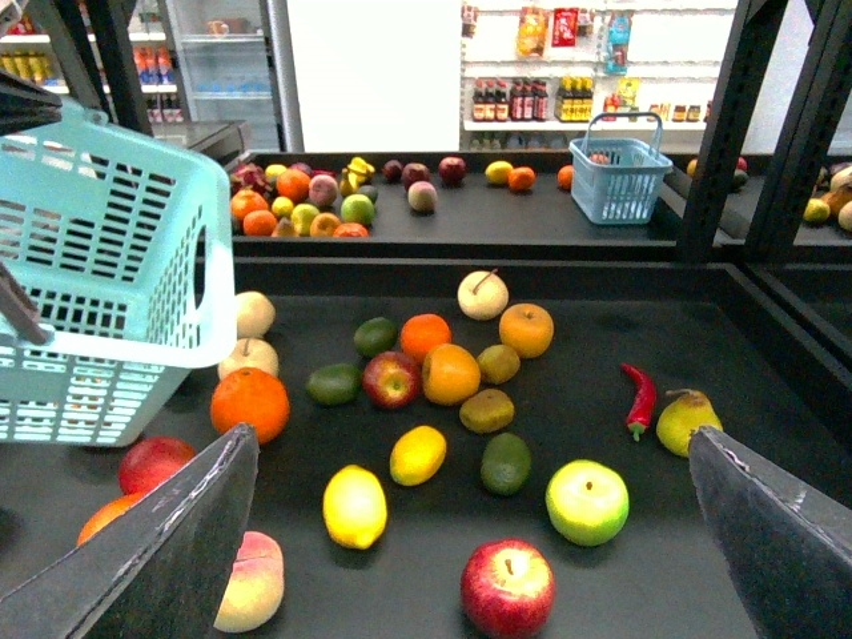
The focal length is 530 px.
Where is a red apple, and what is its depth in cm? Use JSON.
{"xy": [509, 587], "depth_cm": 45.0}
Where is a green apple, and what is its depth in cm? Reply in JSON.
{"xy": [586, 501], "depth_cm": 53.9}
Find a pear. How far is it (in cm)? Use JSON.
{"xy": [686, 421], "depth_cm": 65.1}
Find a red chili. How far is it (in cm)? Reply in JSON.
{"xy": [639, 398], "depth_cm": 72.9}
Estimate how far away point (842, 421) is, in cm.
68.5
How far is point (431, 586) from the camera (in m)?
0.51
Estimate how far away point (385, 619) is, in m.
0.49
